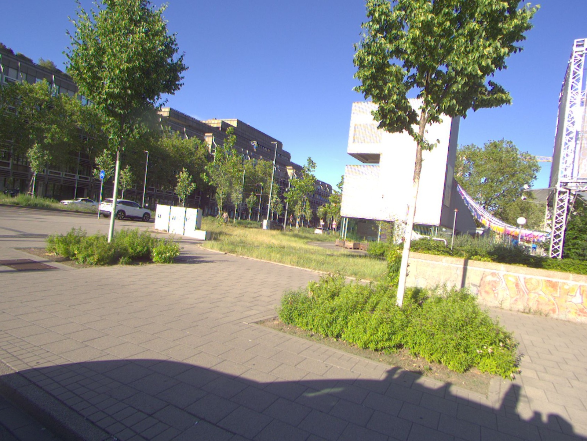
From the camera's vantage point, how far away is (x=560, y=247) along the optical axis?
45.0 ft

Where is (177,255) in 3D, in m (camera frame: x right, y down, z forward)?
(-2.77, 0.81, 8.74)

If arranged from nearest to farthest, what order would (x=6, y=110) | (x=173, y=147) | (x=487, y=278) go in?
(x=487, y=278), (x=6, y=110), (x=173, y=147)

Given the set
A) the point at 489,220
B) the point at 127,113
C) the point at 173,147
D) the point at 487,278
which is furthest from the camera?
the point at 173,147

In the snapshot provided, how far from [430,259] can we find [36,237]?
38.0ft

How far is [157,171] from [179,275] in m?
68.5

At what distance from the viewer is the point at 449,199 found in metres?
33.3

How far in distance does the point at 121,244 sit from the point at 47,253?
1.76m

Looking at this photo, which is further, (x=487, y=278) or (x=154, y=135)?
(x=154, y=135)

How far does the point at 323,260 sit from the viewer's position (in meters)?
12.0

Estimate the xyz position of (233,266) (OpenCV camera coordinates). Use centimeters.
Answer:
(-154, 115, 932)

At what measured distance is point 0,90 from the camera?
48.5m

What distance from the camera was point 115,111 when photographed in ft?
28.7

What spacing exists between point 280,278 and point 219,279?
1.50 meters

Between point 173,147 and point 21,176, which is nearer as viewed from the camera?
point 21,176

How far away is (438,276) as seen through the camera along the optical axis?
8447mm

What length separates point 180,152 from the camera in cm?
7493

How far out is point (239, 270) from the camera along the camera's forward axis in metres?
8.83

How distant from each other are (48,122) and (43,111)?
3.00 metres

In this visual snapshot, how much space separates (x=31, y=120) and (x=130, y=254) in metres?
55.6

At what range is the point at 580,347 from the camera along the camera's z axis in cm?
528

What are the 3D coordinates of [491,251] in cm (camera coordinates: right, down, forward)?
(807, 121, 1439)

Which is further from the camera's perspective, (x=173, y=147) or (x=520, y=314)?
(x=173, y=147)
